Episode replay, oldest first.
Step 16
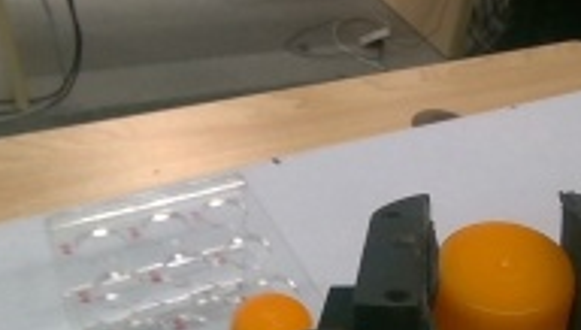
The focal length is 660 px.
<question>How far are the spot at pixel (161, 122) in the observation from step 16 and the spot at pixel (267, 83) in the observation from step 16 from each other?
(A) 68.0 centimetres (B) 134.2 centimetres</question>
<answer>B</answer>
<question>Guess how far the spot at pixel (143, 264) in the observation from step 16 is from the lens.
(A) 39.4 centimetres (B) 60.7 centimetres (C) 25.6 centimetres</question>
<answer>C</answer>
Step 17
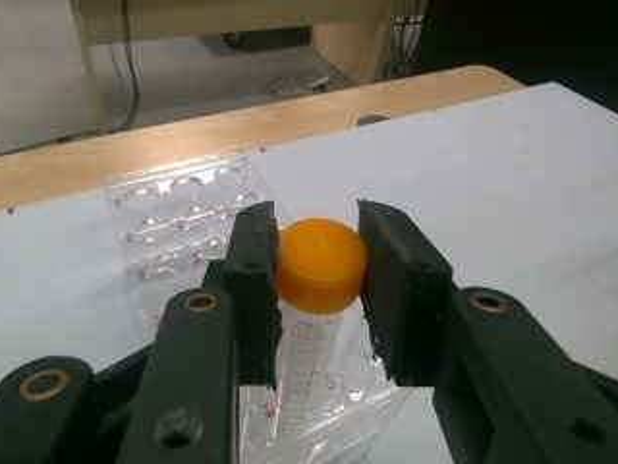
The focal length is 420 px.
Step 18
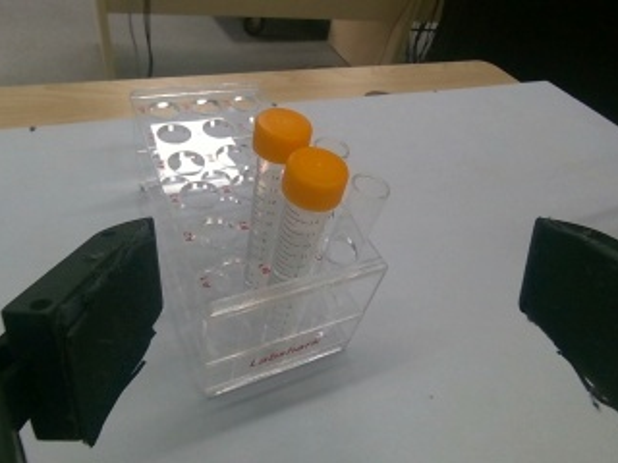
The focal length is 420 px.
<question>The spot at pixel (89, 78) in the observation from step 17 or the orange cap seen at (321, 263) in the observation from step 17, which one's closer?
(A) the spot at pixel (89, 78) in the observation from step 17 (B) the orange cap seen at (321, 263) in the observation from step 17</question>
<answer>B</answer>
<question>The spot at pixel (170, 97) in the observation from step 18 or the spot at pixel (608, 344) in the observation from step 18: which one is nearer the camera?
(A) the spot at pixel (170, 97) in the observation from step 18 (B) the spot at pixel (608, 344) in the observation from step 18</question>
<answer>B</answer>
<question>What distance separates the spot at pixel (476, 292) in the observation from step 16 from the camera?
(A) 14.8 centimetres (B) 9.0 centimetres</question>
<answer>B</answer>
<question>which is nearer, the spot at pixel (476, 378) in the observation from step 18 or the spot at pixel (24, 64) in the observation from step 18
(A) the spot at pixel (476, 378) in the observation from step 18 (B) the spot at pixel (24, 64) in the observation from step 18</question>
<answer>A</answer>
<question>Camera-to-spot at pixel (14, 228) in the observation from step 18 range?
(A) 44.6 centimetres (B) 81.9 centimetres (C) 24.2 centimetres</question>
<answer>C</answer>
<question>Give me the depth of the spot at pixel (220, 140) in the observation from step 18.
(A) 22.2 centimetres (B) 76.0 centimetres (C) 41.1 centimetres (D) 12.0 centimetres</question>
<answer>A</answer>
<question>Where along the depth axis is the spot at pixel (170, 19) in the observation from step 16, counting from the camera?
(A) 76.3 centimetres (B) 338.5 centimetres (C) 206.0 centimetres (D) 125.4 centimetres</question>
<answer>C</answer>
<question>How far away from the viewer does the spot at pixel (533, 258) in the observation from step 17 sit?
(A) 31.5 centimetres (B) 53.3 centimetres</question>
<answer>A</answer>
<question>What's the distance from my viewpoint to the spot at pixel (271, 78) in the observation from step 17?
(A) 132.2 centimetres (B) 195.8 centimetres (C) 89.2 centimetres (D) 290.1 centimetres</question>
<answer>B</answer>
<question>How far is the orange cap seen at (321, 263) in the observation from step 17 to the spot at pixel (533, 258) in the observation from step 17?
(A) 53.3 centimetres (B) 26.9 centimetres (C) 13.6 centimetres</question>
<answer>B</answer>
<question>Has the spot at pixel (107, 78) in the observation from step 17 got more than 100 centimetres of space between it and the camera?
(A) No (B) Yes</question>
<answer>B</answer>
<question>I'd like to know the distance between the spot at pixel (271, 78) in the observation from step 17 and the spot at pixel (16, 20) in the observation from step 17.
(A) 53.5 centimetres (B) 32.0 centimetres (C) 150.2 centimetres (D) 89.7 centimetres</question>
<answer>C</answer>
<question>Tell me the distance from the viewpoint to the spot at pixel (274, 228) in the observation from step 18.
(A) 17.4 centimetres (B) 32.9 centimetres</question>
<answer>A</answer>
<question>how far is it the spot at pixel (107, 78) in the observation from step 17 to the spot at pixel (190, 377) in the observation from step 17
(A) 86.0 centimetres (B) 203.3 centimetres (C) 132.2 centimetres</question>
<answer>B</answer>
